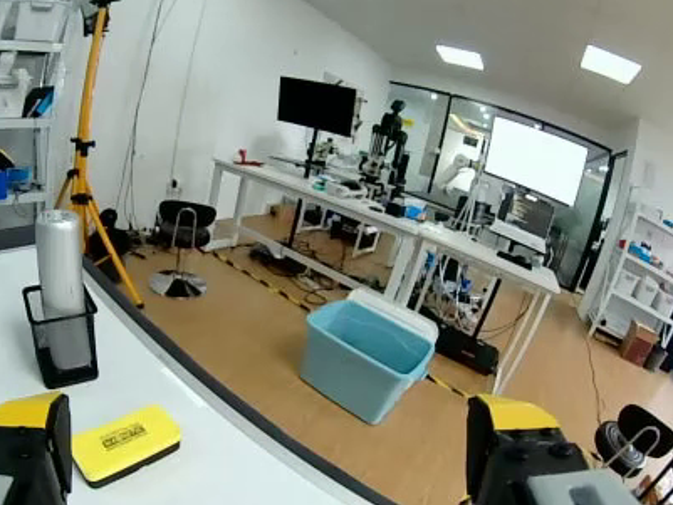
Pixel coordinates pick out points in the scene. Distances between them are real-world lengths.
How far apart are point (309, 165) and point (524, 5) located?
251.4 cm

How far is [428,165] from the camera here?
5610 millimetres

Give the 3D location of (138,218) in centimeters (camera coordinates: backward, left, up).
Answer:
(-256.5, 161.0, 27.8)

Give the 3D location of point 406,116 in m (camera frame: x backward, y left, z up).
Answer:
(-5.570, -1.250, 2.244)

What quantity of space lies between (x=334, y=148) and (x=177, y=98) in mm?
1714

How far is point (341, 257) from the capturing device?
3343 mm

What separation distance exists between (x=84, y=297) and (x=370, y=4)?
159.13 inches

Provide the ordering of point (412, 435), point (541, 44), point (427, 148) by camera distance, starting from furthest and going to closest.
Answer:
1. point (427, 148)
2. point (541, 44)
3. point (412, 435)

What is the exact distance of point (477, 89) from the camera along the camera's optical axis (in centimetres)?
496.5

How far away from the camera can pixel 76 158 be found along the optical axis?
1.50 metres

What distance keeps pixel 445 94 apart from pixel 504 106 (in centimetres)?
99.8

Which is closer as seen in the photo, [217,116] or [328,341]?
[328,341]

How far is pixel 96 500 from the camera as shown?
0.637ft

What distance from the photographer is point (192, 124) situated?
8.925 ft

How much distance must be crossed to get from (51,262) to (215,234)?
275.6 centimetres

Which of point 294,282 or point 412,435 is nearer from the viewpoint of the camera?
point 412,435

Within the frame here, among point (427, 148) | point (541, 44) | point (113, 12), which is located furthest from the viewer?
point (427, 148)

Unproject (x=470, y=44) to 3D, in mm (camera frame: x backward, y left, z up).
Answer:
(-3553, -1753, 2462)

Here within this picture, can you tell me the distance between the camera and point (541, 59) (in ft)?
10.36

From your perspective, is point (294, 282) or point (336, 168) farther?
point (336, 168)

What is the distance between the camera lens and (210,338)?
168.5 cm

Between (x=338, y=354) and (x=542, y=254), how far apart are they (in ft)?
4.21

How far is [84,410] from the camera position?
277 mm
